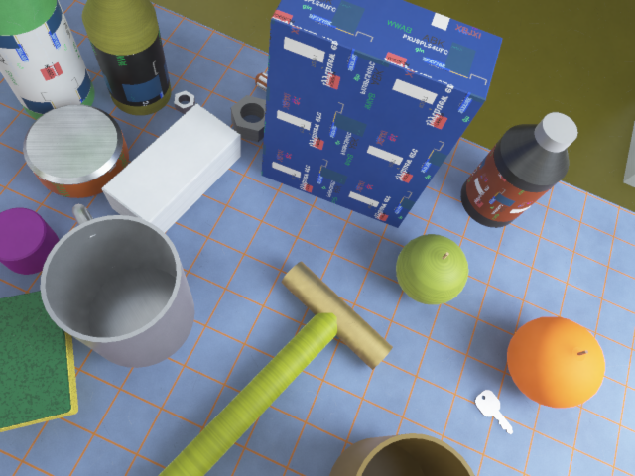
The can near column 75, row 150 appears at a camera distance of 45.4 centimetres.
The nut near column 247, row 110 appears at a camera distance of 52.5 centimetres.
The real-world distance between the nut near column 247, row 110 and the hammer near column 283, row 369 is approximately 26.7 centimetres.
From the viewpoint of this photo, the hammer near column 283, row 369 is 41.3 centimetres away.
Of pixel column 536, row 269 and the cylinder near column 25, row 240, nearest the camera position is the cylinder near column 25, row 240.
